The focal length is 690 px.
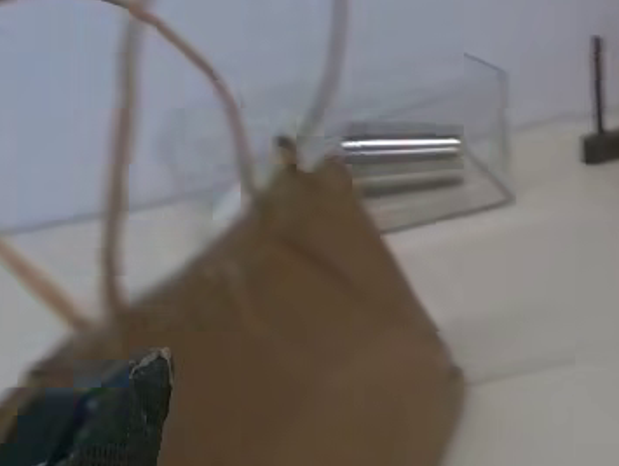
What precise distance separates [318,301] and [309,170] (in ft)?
0.165

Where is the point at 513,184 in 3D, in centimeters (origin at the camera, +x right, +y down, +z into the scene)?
(15.9, -3.8, 53.4)

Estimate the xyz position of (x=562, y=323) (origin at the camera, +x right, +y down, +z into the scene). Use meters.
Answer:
(0.129, 0.046, 0.341)

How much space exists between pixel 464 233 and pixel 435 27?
0.774 ft

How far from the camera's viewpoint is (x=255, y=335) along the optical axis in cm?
21.5

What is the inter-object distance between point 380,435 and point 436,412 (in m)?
0.045

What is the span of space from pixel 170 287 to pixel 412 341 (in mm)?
123

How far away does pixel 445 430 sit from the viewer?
0.279m

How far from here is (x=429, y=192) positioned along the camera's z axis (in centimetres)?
55.0

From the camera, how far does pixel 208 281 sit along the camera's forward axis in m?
0.208

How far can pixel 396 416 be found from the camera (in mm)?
255

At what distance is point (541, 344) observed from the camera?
12.94 inches

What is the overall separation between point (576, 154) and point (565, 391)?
12.59 inches

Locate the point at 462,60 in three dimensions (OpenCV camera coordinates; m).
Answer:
(0.140, -0.156, 0.633)

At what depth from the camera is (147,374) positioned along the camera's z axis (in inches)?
3.75

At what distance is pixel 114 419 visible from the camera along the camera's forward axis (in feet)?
0.264

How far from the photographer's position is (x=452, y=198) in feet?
1.738
